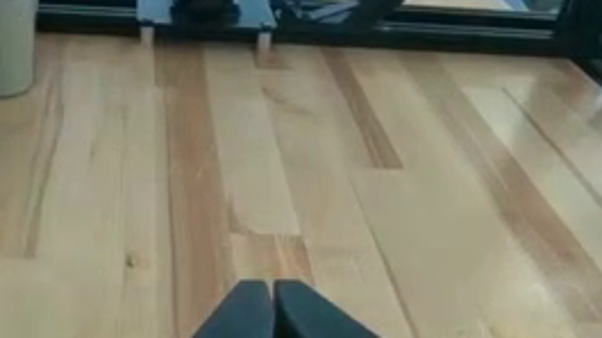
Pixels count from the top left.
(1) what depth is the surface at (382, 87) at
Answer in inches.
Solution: It's 25.8 inches away.
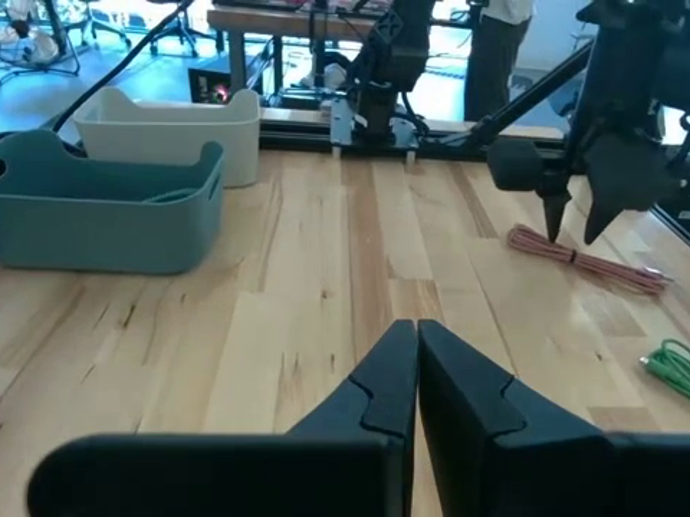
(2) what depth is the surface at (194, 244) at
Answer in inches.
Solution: It's 16.6 inches away.
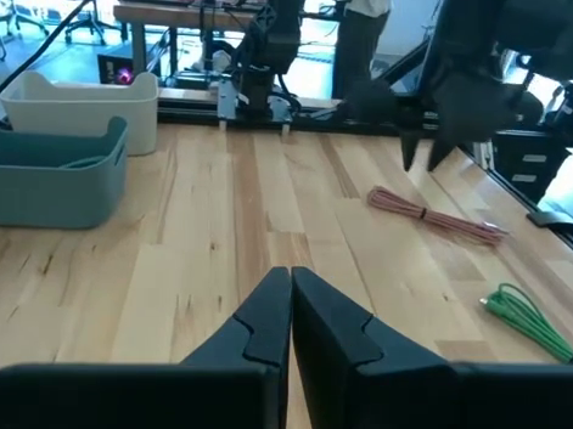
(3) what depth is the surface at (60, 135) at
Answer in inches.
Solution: It's 18.2 inches away.
